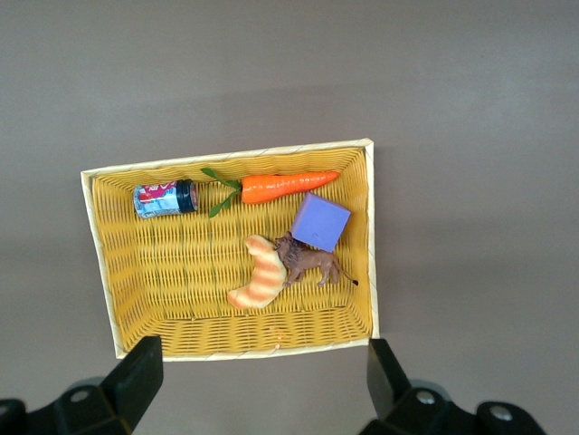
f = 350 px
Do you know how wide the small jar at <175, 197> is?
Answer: 4.1 cm
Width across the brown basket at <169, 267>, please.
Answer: 38.3 cm
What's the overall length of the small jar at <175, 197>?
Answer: 8.4 cm
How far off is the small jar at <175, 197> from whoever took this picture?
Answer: 47.7 cm
